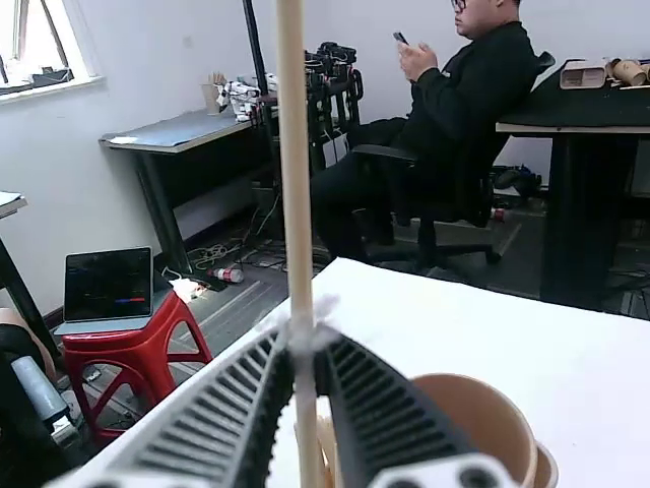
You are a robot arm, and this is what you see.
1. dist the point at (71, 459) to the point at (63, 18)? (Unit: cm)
212.2
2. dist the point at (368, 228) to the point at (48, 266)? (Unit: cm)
151.2
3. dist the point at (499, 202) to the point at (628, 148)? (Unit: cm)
133.8
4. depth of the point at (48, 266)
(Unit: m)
2.159
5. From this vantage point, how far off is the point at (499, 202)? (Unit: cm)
272.7
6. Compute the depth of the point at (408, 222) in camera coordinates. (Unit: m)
1.848
